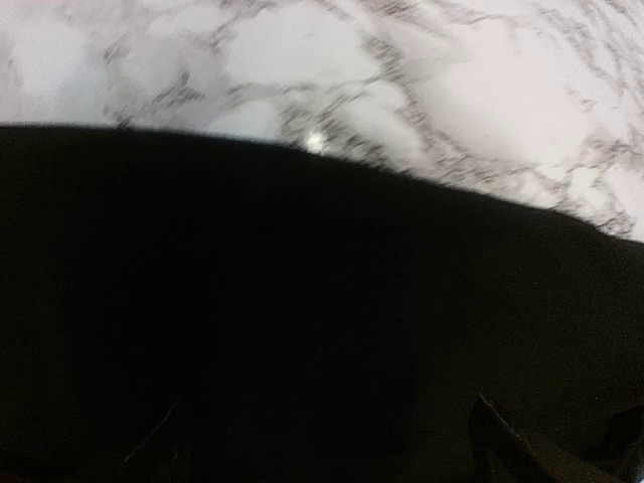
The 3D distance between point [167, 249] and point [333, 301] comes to 0.058 m.
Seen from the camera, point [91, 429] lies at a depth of 0.093 m.
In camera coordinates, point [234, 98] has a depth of 0.106 m.
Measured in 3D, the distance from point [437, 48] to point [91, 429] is 0.208 m.
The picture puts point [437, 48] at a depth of 0.126 m.
